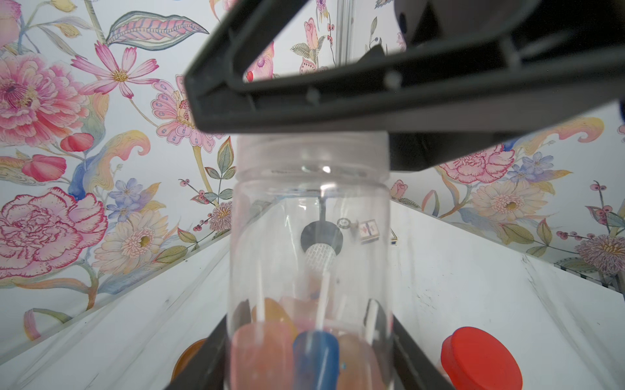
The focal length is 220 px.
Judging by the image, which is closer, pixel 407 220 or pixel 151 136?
pixel 151 136

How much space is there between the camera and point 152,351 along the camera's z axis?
344mm

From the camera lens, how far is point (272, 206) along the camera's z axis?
0.252 ft

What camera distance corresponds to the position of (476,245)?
0.527 m

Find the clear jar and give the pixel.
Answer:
(310,236)

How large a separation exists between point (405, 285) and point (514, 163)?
392 millimetres

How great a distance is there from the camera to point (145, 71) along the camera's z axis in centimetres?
38.5

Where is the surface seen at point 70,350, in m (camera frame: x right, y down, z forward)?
(-0.381, 0.240, 0.348)

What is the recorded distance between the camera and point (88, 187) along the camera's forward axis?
0.371 metres

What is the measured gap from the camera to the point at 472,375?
0.230 m

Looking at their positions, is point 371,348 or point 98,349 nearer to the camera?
point 371,348

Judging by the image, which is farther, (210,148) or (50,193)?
(210,148)

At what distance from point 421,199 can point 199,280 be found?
0.660m

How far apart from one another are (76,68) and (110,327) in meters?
0.396

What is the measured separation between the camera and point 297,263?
0.073m

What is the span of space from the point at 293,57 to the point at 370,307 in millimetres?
652

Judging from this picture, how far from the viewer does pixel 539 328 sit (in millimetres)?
367

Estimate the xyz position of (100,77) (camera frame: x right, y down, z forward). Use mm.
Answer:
(-332, -168, 346)
